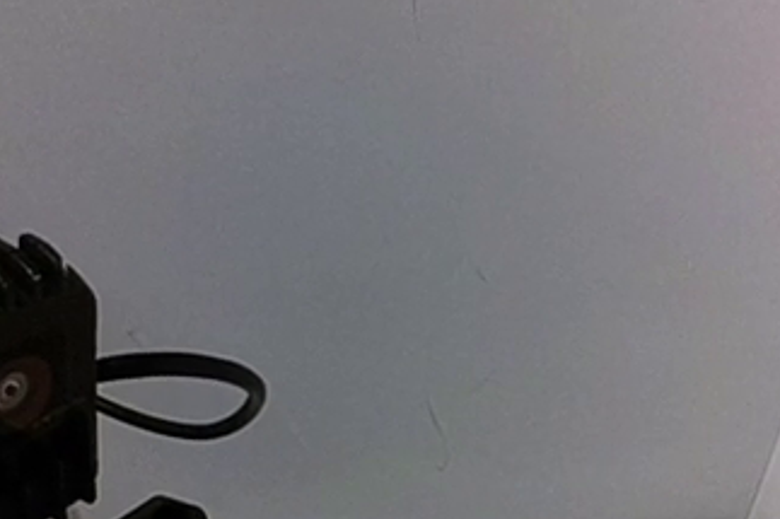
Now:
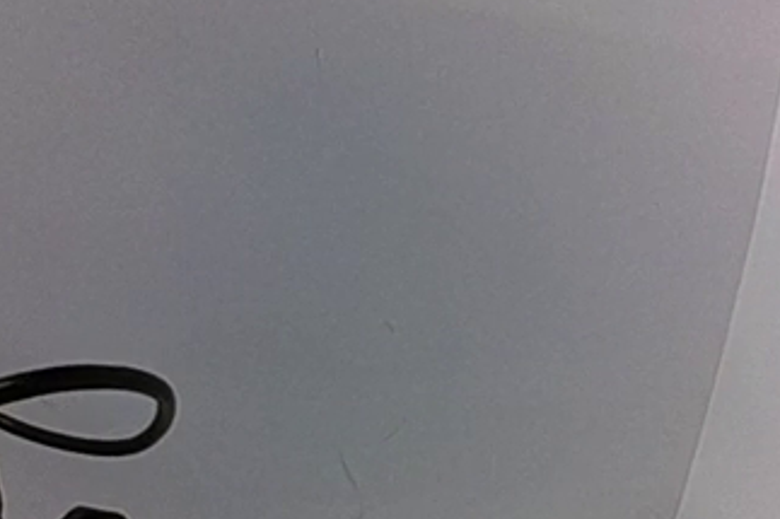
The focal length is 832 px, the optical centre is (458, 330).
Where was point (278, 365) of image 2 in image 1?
[369, 311]
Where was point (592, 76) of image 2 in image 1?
[693, 32]
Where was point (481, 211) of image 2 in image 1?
[577, 164]
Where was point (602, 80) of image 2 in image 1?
[702, 37]
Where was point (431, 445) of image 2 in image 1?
[518, 397]
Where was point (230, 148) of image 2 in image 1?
[326, 94]
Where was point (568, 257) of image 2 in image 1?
[664, 214]
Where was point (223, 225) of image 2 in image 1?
[317, 170]
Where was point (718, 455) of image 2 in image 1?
out of view
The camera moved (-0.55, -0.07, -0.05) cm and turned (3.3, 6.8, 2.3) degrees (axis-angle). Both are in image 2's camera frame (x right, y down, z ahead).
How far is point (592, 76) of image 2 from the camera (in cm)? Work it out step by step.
Same point in image 1: (693, 32)
Lens distortion: too large to triangulate
Depth by eye: about 57.0 cm
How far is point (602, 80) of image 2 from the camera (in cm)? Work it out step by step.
Same point in image 1: (702, 37)
Lens distortion: too large to triangulate
Depth by eye: about 57.5 cm
